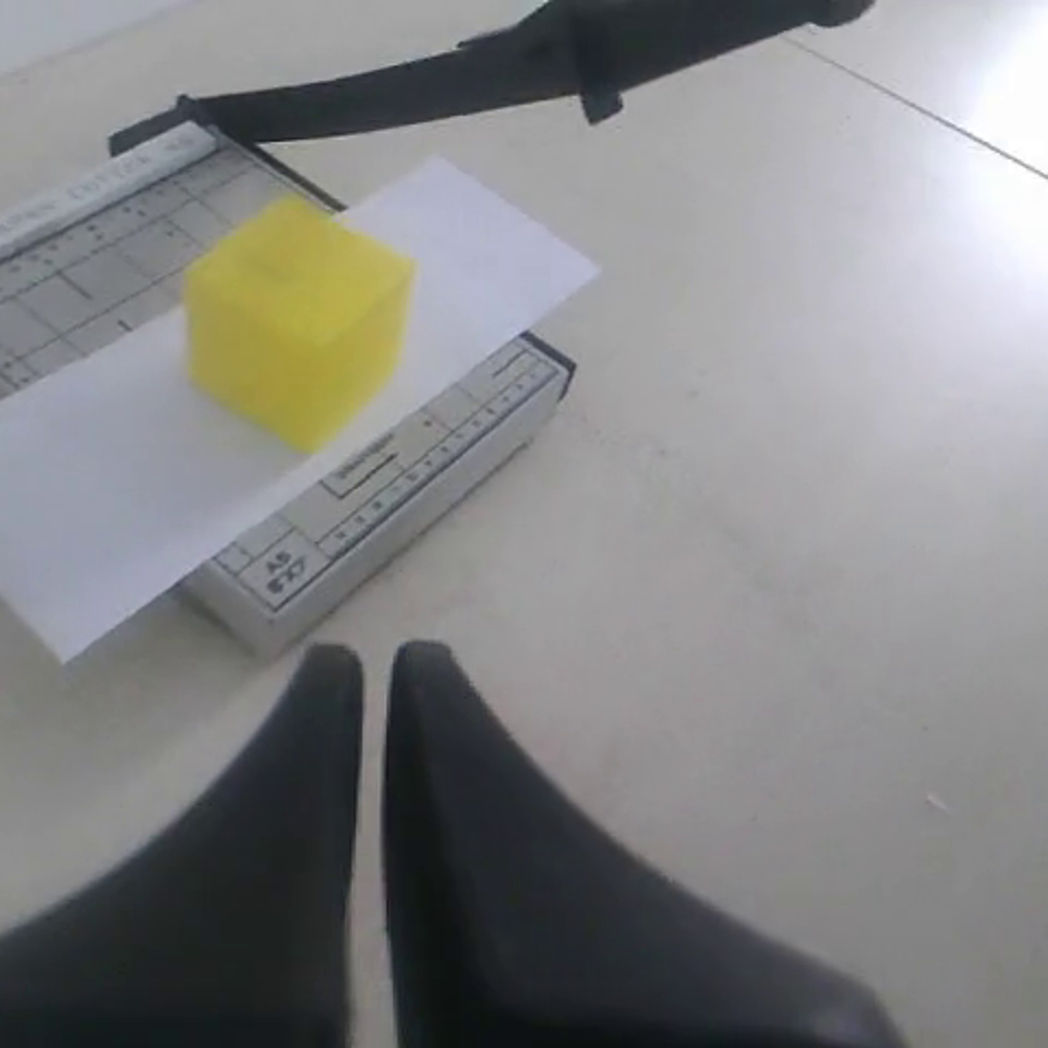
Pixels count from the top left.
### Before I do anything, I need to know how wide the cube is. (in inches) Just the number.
3.5

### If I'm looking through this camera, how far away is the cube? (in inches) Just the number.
14.8

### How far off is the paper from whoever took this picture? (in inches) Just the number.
15.2

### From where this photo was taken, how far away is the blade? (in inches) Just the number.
15.3

